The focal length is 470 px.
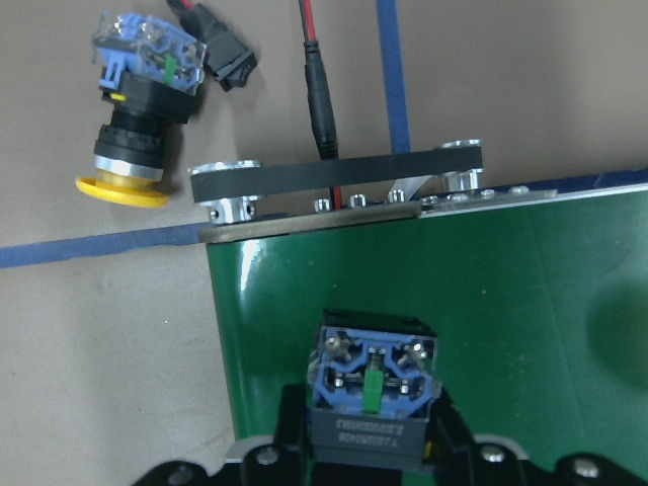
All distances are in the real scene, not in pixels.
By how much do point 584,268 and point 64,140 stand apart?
23.8 centimetres

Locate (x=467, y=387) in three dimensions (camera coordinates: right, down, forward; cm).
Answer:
(5.5, 5.5, 18.2)

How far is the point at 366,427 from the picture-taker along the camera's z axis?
0.127 m

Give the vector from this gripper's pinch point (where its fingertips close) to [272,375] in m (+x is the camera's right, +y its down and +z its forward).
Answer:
(-0.032, -0.009, 0.014)

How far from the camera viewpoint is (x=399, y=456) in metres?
0.129

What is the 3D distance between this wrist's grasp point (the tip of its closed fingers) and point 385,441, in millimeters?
32

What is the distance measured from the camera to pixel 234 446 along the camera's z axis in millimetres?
121

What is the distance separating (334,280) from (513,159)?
136 millimetres

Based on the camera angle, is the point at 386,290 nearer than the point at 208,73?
Yes

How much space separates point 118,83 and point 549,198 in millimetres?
176

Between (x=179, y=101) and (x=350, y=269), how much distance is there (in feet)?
0.354

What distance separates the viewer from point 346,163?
18.0cm

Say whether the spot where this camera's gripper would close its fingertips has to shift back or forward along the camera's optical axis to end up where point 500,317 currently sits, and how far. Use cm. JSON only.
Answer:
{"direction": "forward", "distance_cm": 2.1}

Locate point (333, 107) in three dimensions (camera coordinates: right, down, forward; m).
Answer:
(0.003, -0.068, 0.234)

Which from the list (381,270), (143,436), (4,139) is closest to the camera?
(381,270)

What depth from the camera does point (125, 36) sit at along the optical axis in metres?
0.190

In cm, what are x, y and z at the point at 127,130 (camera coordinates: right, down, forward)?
(-8.4, -4.9, 19.8)

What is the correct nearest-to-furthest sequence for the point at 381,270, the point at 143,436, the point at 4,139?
the point at 381,270
the point at 4,139
the point at 143,436

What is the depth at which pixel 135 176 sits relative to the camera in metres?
0.201

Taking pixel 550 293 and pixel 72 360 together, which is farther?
pixel 72 360

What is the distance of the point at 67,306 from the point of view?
233 mm

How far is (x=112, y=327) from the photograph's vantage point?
0.237 m

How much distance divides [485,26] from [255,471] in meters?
0.231

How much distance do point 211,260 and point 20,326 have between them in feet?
0.429

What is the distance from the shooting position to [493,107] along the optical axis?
244 mm

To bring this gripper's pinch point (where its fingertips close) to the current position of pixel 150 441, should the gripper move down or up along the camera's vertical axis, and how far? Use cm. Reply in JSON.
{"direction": "down", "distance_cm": 4.5}

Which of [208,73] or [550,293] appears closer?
[550,293]
